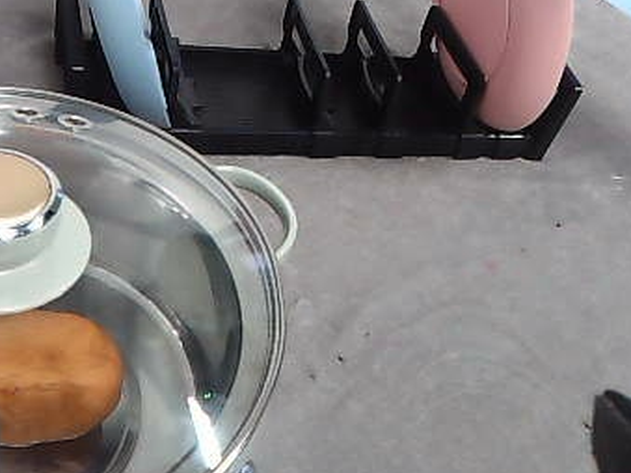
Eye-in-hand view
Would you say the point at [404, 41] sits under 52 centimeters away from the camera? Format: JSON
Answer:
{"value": false}
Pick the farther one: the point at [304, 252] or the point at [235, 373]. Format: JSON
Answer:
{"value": "point at [304, 252]"}
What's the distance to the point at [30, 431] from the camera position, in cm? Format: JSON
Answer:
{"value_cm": 37.6}
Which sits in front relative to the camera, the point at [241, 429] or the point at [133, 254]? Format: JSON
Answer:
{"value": "point at [241, 429]"}
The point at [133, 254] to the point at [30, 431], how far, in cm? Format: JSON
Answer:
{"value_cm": 11.5}
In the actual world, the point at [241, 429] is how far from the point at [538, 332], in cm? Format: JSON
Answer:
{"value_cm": 32.2}
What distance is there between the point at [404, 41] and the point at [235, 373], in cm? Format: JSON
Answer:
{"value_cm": 54.4}
